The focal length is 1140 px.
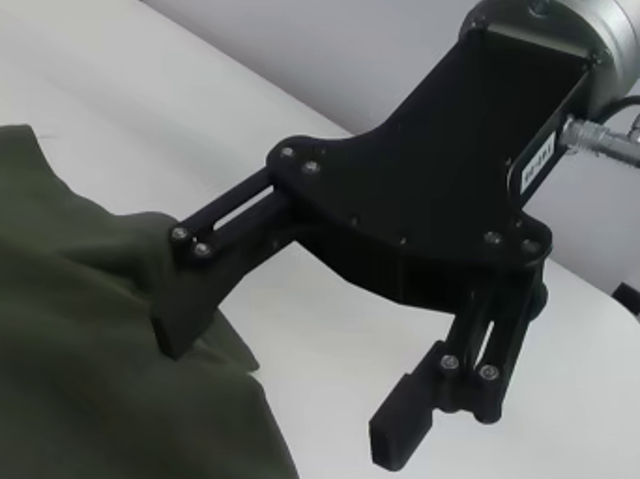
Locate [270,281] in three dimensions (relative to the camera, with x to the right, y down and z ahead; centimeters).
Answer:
(-2.4, 2.0, 55.0)

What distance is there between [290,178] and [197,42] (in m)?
0.48

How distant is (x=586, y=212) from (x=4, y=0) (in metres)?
0.39

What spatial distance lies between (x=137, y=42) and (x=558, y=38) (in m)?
0.41

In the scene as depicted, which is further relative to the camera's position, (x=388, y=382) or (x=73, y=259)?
(x=388, y=382)

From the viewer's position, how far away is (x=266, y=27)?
2.519 ft

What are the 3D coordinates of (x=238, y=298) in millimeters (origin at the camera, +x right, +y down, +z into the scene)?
(-37, 27, 523)

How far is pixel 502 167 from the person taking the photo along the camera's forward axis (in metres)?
0.31

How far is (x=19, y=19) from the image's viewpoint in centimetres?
64.6

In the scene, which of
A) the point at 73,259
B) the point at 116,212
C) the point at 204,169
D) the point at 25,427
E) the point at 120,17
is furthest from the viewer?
the point at 120,17

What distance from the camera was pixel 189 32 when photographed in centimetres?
76.8

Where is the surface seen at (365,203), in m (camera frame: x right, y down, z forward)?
(0.012, -0.010, 0.299)

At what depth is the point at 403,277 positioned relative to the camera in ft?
0.97

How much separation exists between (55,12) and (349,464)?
359 millimetres

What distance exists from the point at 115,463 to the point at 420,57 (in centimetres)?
43.9

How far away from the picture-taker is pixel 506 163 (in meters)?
0.31

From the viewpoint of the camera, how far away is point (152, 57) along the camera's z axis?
0.70 m

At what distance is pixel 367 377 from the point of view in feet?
1.73

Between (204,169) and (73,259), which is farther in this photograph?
(204,169)

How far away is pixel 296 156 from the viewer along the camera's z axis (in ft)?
1.02

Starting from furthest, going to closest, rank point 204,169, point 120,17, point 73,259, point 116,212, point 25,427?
point 120,17 > point 204,169 > point 116,212 > point 73,259 > point 25,427

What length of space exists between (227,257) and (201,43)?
1.596ft

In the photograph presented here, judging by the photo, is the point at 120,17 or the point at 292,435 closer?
the point at 292,435
